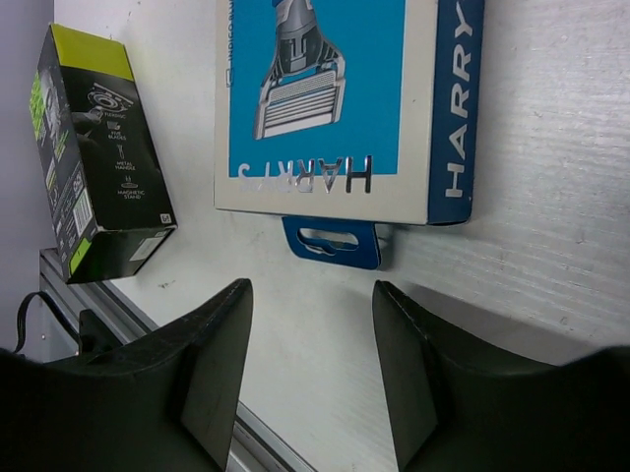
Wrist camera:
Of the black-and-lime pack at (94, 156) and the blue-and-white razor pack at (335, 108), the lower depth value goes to the blue-and-white razor pack.
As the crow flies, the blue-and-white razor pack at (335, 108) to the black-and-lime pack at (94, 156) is 20.6 cm.
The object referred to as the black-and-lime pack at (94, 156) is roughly 19.8 cm long.
